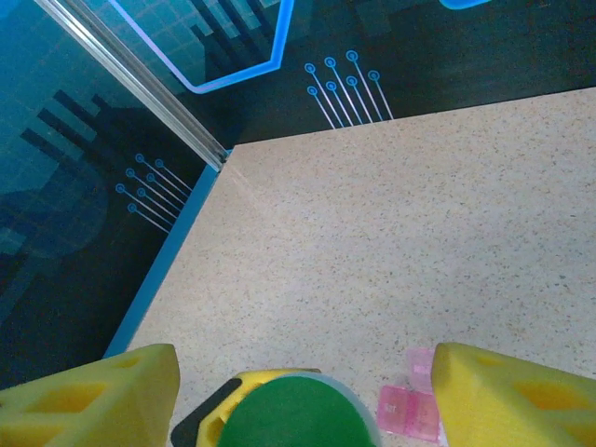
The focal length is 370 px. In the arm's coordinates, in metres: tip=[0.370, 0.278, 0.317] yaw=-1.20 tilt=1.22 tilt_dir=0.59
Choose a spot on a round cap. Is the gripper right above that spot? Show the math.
Round cap: pixel (293, 419)
Spot straight below the gripper: (310, 366)
Error right in the image ≈ -0.004 m
Error up in the image ≈ -0.012 m
Image right, in the arm's axes = (cos(yaw), sin(yaw)) = (cos(-1.20), sin(-1.20)) = (0.362, -0.932)
Image up, in the arm's axes = (-sin(yaw), cos(yaw)) = (0.932, 0.362)
Move = error right × image right + error up × image up = -0.004 × (0.362, -0.932) + (-0.012) × (0.932, 0.362) = (-0.013, -0.001) m
Target = tip + move = (0.370, 0.278) + (-0.013, -0.001) = (0.357, 0.277) m
Length of the move = √((-0.013)² + (-0.001)²) = 0.013 m
Lined up (within 0.02 m)? 0.013 < 0.02, so yes
